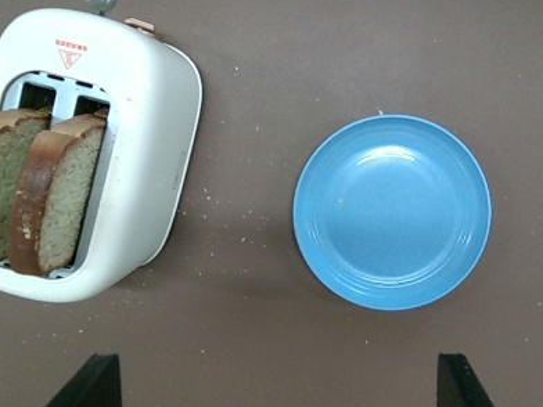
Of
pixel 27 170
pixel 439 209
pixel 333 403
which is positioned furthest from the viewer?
pixel 333 403

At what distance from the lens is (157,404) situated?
599mm

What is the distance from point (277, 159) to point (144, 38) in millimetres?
196

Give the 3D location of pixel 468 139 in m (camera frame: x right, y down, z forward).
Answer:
(0.204, -0.066, 0.537)

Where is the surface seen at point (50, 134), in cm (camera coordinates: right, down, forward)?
(-14.0, -4.4, 35.0)

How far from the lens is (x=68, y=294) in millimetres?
422

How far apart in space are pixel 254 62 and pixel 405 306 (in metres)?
0.291

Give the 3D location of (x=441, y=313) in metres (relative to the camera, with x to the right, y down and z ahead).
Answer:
(0.179, 0.116, 0.563)

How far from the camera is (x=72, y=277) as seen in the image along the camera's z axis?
1.371ft

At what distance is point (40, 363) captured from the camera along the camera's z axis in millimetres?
602

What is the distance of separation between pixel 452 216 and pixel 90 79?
36.1 centimetres

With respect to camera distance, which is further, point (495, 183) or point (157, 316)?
point (157, 316)

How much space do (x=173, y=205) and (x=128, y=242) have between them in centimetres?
11.8

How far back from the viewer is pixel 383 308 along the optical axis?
0.542 meters

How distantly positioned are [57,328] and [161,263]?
0.132 meters

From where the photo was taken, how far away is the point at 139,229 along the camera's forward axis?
1.473ft

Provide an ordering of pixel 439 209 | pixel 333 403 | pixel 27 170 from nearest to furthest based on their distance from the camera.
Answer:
1. pixel 27 170
2. pixel 439 209
3. pixel 333 403

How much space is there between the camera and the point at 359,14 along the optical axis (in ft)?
1.738

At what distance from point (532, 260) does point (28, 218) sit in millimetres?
473

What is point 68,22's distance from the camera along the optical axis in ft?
1.295

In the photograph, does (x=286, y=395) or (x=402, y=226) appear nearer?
(x=402, y=226)

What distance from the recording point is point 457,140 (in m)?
0.511

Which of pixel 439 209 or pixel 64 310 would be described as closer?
pixel 439 209
